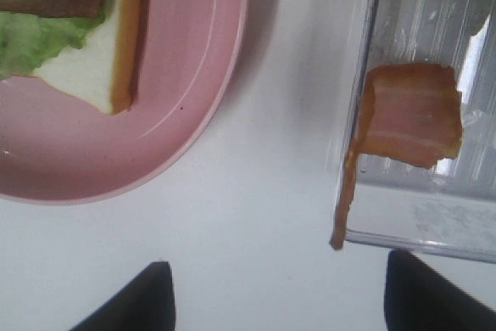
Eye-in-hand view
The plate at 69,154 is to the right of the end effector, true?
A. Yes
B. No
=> B. No
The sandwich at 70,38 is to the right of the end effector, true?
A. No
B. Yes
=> A. No
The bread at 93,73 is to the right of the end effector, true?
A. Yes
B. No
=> B. No
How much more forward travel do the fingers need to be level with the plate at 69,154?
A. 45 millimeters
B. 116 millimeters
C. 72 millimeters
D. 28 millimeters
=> B. 116 millimeters
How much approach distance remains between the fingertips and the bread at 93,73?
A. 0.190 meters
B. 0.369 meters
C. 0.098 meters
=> C. 0.098 meters
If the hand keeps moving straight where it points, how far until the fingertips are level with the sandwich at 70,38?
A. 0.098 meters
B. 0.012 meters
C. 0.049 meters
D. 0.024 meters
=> A. 0.098 meters
